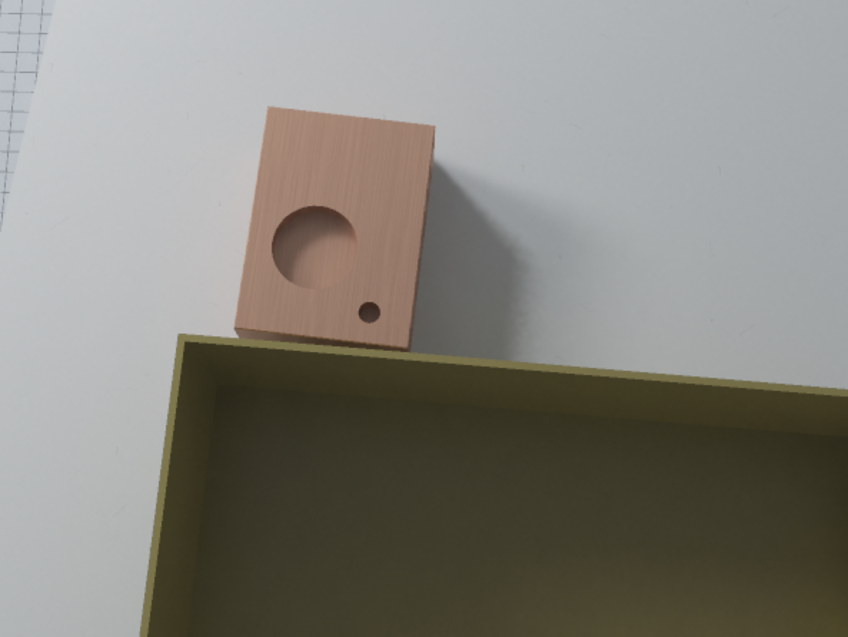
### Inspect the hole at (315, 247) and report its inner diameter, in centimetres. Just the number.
3.8

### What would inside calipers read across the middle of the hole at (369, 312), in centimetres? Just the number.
1.0

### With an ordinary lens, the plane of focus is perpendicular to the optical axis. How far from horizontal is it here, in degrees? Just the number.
13

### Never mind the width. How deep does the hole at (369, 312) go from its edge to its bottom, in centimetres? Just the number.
1.2

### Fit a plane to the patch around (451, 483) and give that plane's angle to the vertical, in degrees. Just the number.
90

